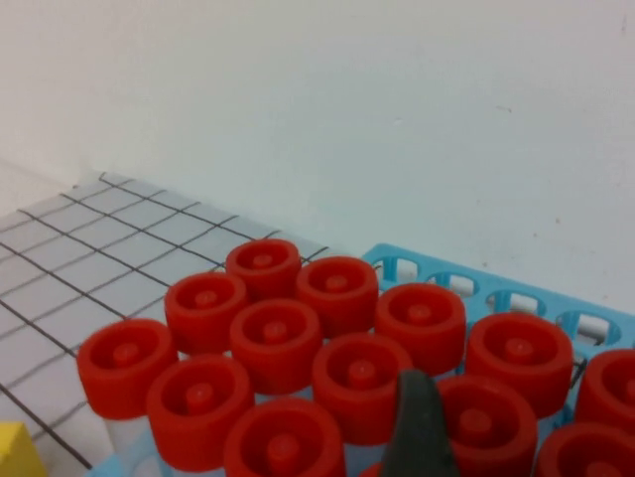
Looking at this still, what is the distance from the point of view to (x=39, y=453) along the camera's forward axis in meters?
0.29

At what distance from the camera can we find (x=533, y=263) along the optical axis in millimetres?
332

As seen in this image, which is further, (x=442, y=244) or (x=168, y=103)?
(x=168, y=103)

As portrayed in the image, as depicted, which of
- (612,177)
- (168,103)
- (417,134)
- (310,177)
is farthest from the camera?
(168,103)

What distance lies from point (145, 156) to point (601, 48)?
36.9cm

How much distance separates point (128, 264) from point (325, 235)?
0.481 ft

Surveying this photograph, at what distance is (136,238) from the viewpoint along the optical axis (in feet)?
1.55

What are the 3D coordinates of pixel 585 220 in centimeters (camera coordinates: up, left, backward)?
(1.3, -13.8, -30.3)

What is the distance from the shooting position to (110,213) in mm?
515

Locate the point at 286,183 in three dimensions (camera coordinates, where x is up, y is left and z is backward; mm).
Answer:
(44, 17, -419)

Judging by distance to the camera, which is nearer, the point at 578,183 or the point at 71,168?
the point at 578,183

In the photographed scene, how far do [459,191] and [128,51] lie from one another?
278mm

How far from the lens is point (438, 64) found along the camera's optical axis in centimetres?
30.8

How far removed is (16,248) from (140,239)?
0.10 meters

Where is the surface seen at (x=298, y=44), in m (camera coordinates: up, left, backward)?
(0.120, 0.007, -0.357)

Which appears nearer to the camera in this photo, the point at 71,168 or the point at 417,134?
the point at 417,134

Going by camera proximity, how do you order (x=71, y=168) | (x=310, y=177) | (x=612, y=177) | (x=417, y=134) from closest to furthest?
(x=612, y=177)
(x=417, y=134)
(x=310, y=177)
(x=71, y=168)

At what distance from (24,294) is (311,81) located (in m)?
0.24

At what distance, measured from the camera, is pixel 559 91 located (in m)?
0.28

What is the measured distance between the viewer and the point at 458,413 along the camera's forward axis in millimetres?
116

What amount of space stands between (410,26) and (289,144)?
0.392 feet

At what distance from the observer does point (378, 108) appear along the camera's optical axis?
13.49 inches

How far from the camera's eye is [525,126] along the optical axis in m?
0.30
